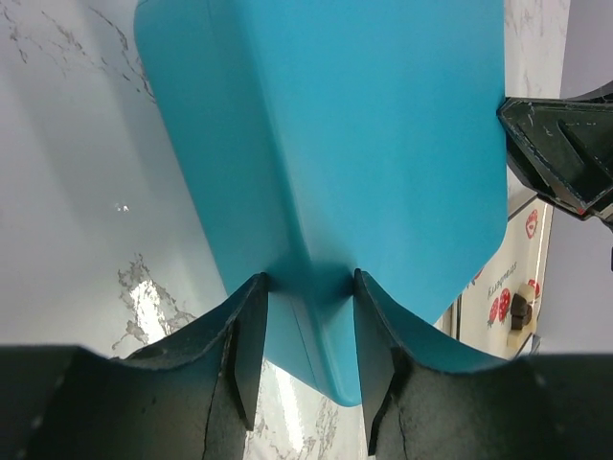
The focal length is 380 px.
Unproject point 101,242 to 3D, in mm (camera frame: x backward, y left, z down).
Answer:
(-140, 79, 4)

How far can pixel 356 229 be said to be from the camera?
0.142 m

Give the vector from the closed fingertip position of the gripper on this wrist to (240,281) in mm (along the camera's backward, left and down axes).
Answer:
(-16, 30, 3)

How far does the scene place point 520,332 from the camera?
58.3 centimetres

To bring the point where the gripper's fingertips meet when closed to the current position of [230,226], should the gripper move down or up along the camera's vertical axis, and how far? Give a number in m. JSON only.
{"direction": "up", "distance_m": 0.020}

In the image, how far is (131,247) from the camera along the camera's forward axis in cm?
14.8

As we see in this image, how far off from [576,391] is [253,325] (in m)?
0.088

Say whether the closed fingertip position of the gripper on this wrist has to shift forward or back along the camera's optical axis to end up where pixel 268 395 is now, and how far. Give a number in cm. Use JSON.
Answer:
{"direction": "forward", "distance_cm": 7.0}

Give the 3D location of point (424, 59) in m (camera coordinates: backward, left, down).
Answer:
(-0.158, -0.048, -0.073)

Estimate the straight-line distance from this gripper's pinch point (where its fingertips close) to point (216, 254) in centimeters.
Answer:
4.7

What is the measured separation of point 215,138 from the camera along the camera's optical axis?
12.8 cm

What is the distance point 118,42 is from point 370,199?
0.354 feet

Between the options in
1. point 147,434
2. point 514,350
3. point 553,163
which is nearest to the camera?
point 147,434

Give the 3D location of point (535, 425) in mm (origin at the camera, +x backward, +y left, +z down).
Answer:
(-32, -19, 17)

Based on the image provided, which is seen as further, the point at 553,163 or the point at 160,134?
the point at 553,163

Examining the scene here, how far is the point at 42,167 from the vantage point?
123 mm

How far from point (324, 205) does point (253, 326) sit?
4.6cm

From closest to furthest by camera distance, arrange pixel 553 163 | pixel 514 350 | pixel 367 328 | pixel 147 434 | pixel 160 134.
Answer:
pixel 147 434 < pixel 367 328 < pixel 160 134 < pixel 553 163 < pixel 514 350

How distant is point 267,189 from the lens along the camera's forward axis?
121mm

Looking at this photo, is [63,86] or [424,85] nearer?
[63,86]

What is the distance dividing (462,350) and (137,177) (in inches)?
5.09

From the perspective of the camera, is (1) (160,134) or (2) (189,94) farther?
(1) (160,134)

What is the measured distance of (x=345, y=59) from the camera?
0.410 ft

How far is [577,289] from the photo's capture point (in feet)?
2.312

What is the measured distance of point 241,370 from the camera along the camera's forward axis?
0.294 ft

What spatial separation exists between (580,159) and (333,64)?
19.0 cm

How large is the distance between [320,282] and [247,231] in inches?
1.32
